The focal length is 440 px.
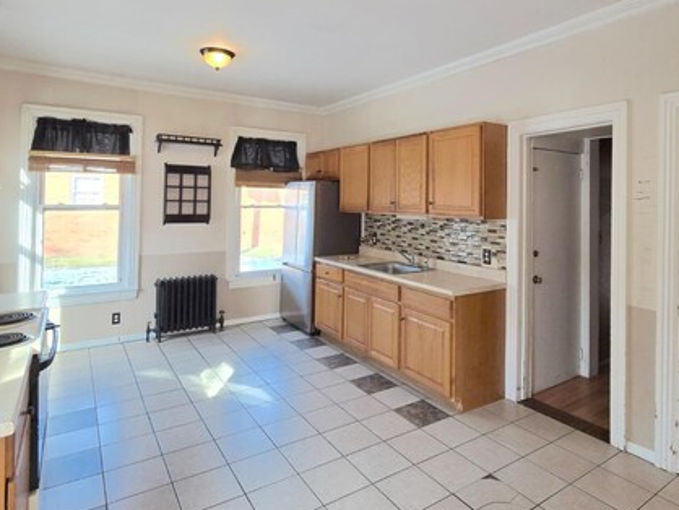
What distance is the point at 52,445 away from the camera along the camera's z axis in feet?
9.51

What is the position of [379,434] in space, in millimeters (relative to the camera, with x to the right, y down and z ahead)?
(268, 1134, 2965)

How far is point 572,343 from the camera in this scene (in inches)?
148

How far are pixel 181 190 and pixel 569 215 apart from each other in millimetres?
3898

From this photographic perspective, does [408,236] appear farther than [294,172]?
No

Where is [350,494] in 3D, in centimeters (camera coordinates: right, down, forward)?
(6, 120, 239)

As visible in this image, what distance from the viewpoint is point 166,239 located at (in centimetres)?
486

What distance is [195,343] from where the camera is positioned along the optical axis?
4717 millimetres

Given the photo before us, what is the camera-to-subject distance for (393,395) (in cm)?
353

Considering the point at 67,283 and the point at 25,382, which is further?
the point at 67,283

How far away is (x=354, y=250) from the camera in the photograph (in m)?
5.09

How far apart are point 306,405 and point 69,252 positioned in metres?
2.90

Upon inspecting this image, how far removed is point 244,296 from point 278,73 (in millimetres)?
2613

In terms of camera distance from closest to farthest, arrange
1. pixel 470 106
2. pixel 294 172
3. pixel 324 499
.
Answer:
pixel 324 499
pixel 470 106
pixel 294 172

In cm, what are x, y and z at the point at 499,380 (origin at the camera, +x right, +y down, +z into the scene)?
(123, 94, 341)

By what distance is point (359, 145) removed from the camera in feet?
14.6

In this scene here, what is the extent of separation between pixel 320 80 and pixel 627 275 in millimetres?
3189

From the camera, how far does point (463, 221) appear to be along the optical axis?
3.76 metres

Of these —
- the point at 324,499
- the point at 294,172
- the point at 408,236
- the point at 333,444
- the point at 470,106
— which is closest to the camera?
the point at 324,499

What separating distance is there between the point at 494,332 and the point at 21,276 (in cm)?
421

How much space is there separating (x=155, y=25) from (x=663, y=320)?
375 cm

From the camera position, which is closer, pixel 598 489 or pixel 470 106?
pixel 598 489

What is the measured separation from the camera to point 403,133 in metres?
4.28
